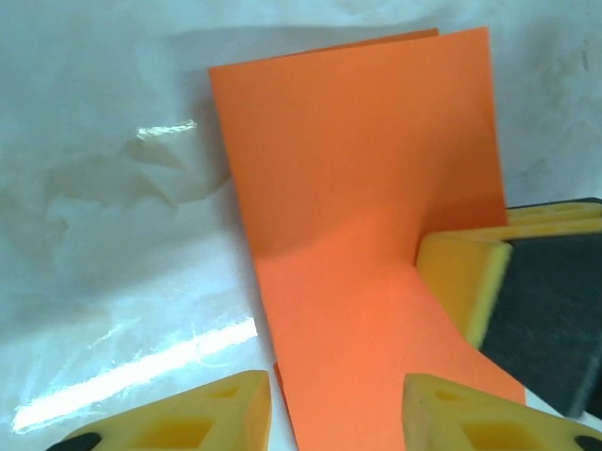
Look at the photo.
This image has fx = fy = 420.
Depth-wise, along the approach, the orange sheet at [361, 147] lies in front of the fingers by 5.4 cm.
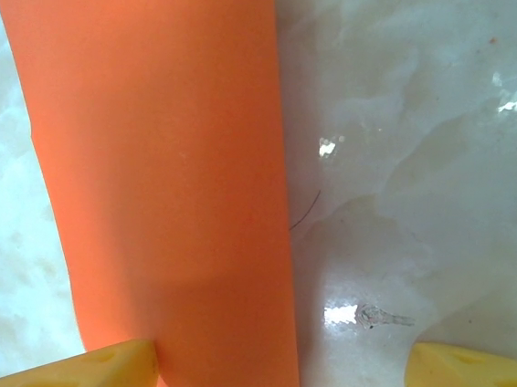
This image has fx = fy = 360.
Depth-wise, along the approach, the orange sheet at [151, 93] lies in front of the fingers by 1.1 cm.
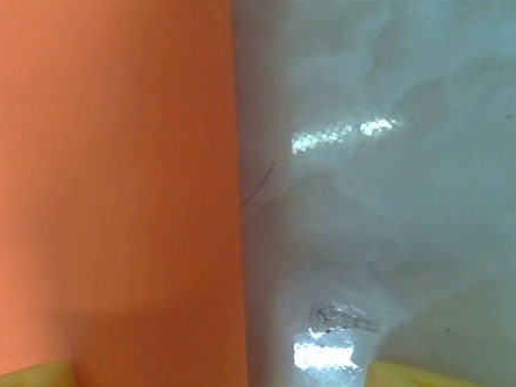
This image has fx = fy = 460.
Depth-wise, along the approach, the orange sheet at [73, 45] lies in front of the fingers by 2.8 cm.
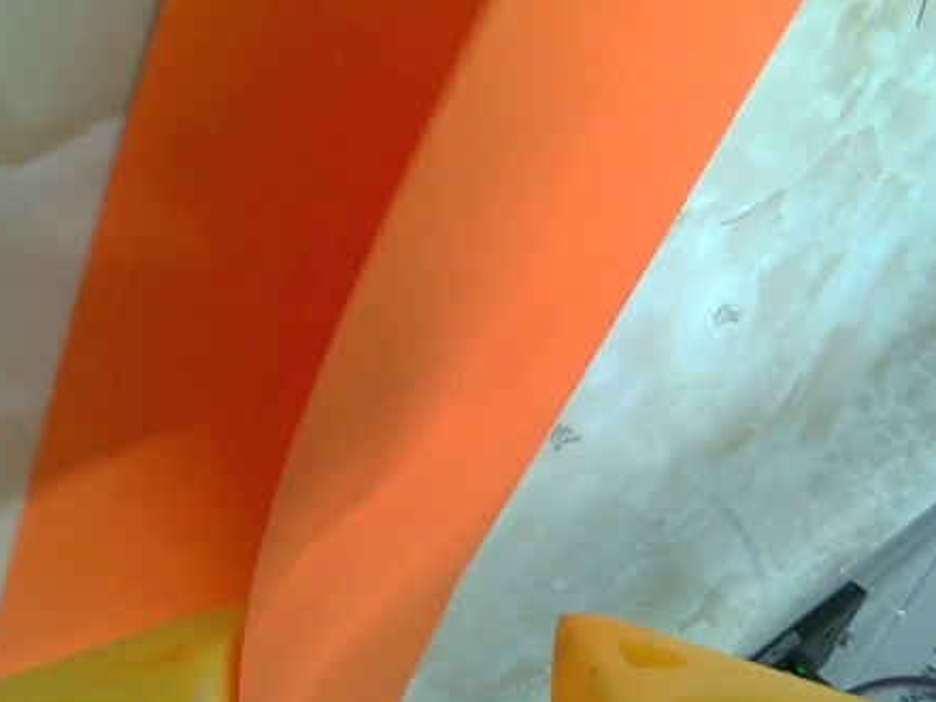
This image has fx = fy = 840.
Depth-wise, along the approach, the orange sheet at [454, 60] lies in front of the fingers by 3.2 cm.
